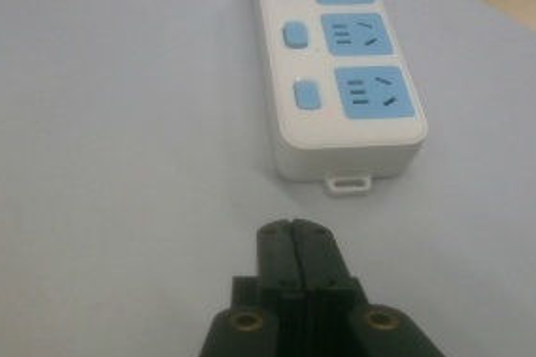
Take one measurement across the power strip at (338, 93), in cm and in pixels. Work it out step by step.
True size ≈ 7.1 cm
Opposite edges: (271, 102), (409, 84)
Apparent size = √((409 - 271)² + (102 - 84)²) = 139 px
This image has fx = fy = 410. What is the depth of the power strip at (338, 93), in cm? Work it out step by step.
Depth = focal length · true size / apparent size = 410 · 7.1 / 139 = 20.9 cm
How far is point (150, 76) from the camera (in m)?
0.24
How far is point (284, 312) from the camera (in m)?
0.08
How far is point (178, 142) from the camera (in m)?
0.22
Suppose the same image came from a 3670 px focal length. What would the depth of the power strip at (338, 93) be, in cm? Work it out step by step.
Depth = focal length · true size / apparent size = 3670 · 7.1 / 139 = 187.5 cm
